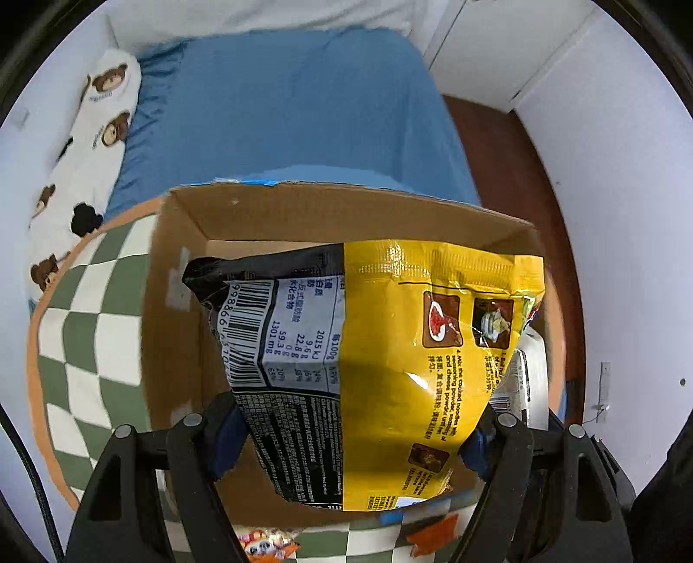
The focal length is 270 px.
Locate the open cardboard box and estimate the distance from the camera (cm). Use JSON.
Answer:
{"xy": [302, 211], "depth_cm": 20.4}

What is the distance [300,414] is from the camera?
0.074 meters

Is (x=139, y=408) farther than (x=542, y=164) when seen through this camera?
No

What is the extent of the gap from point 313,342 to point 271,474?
0.213ft

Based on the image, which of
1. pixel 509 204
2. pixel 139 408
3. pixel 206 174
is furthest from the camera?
pixel 509 204

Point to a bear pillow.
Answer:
(86, 143)

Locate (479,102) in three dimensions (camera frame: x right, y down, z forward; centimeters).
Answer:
(98.5, -141.7, 144.1)

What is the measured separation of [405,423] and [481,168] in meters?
1.643

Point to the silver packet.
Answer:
(520, 380)

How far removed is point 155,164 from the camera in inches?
23.33

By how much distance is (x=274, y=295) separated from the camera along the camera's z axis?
0.077 meters

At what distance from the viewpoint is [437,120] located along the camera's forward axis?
2.455 feet

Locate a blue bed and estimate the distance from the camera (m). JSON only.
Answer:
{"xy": [281, 108], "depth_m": 0.671}

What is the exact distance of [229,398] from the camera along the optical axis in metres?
0.081

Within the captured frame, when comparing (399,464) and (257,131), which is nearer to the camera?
(399,464)

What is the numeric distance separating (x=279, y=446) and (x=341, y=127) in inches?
32.09

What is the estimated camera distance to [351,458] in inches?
3.00

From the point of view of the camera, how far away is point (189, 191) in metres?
0.157

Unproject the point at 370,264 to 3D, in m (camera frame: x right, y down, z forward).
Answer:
(0.006, -0.007, 0.073)

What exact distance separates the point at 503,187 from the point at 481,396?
1.671 meters

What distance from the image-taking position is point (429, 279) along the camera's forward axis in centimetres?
7.3
